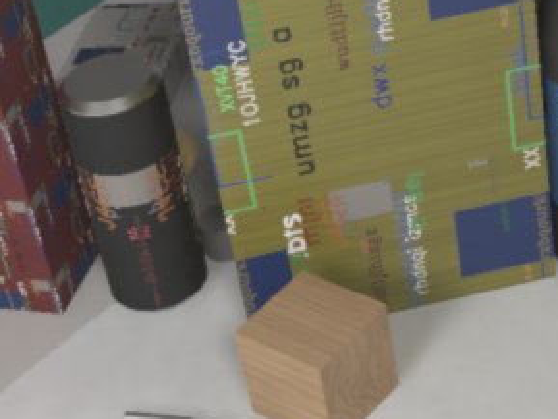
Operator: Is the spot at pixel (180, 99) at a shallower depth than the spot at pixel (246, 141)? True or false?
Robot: False.
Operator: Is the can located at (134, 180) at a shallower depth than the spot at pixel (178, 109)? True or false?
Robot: True.
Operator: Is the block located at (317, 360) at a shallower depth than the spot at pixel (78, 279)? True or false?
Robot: True.
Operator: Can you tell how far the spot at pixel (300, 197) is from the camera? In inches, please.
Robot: 31.1
